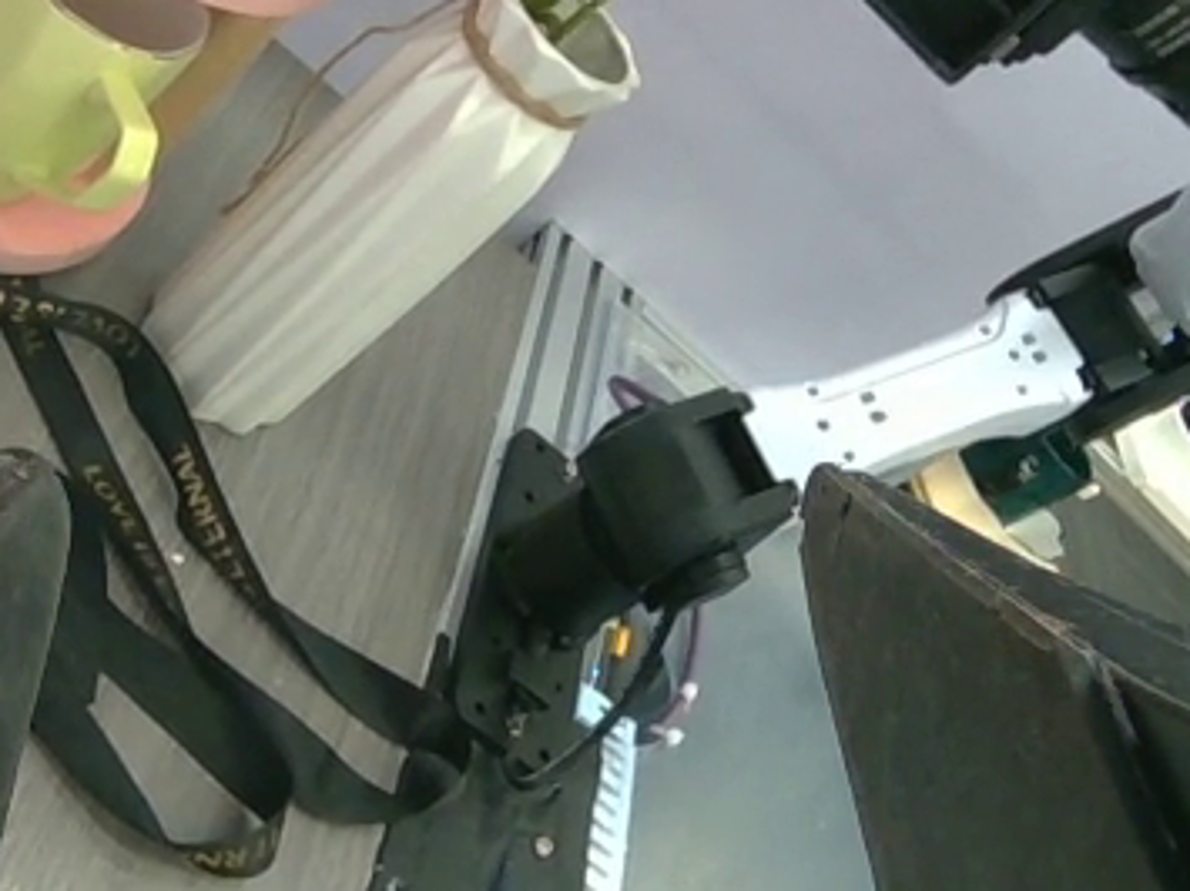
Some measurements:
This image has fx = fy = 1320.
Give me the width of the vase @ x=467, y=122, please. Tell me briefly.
I'd estimate 7.7cm.
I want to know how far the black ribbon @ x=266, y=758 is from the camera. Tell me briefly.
I'd estimate 49.8cm.
